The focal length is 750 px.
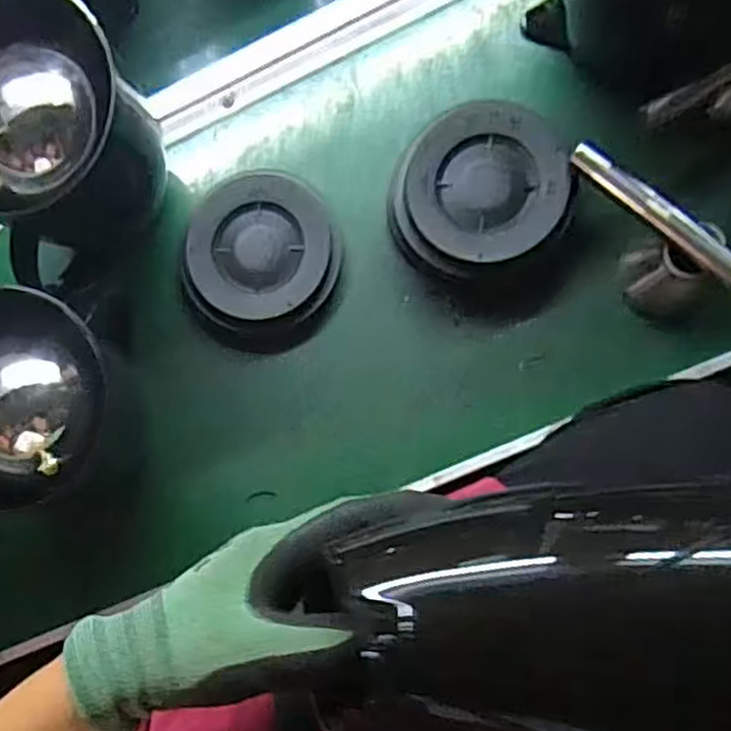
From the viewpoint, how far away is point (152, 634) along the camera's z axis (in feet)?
0.965

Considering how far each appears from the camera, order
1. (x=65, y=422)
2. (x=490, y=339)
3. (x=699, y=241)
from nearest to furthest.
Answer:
(x=65, y=422) → (x=699, y=241) → (x=490, y=339)

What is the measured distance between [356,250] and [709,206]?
258mm

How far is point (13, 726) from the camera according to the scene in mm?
280

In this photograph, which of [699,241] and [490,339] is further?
[490,339]

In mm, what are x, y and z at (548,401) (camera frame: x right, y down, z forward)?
(132, 31, 592)

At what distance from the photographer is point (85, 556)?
2.019 feet

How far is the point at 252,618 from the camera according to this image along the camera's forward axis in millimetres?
287

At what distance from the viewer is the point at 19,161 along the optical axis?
458 mm

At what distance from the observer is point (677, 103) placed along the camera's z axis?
55.0 cm

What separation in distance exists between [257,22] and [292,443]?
0.367 metres

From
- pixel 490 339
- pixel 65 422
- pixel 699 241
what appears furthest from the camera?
pixel 490 339

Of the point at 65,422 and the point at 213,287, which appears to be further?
the point at 213,287

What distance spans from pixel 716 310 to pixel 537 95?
0.664 ft

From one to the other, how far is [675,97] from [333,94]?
23.9 centimetres

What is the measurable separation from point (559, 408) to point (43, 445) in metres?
0.374

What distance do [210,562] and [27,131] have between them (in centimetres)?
30.5

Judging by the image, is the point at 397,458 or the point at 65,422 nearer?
the point at 65,422

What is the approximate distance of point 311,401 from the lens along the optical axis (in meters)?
0.585

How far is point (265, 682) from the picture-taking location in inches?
10.95

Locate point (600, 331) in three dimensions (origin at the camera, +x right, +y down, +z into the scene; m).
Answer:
(0.167, -0.020, 0.597)

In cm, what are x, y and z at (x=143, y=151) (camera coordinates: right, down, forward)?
(-15.4, -14.4, 51.5)

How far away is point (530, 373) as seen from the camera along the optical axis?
592 mm
